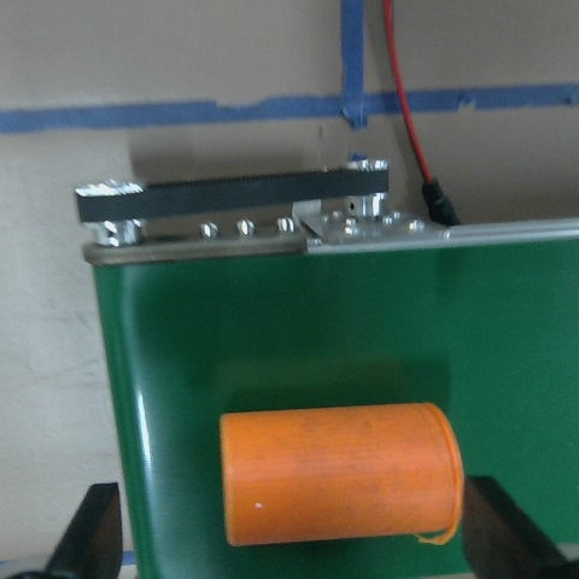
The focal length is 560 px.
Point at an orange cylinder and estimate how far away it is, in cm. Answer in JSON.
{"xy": [354, 471], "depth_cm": 19.4}
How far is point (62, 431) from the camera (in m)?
0.297
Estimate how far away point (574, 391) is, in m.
0.228
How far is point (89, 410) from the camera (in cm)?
29.5
